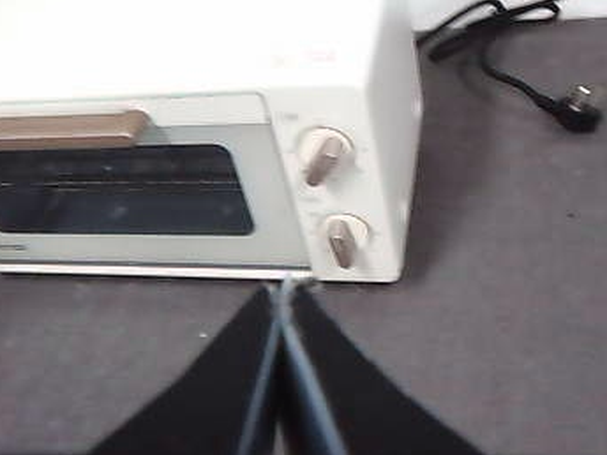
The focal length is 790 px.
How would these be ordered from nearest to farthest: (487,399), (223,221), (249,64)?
(249,64) < (487,399) < (223,221)

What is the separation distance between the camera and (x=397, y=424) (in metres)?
0.09

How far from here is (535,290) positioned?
1.904ft

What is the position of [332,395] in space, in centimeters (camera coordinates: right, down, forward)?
(0.3, 1.9, 9.5)

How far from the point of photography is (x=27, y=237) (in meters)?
0.62

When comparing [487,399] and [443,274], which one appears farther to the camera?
[443,274]

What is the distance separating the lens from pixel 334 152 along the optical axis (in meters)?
0.48

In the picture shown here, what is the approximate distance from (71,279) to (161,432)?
613 mm

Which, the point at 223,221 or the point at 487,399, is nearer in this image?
the point at 487,399

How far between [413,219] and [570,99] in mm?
176

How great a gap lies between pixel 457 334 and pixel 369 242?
9.0cm

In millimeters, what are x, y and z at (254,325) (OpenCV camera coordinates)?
(-7, 14, 113)

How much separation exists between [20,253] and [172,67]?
0.24m

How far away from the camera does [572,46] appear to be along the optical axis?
77.3 centimetres

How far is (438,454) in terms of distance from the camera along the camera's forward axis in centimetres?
8.4

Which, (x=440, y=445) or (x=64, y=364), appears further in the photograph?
(x=64, y=364)

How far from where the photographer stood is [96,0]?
1.911 feet

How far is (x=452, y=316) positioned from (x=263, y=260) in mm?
141

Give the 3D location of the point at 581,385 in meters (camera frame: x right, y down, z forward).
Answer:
(0.176, 0.099, 0.523)

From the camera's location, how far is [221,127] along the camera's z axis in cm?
49.5

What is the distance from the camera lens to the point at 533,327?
55.9 cm

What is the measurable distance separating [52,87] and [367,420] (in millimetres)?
464

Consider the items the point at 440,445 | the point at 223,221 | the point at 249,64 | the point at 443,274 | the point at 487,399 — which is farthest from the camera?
the point at 443,274
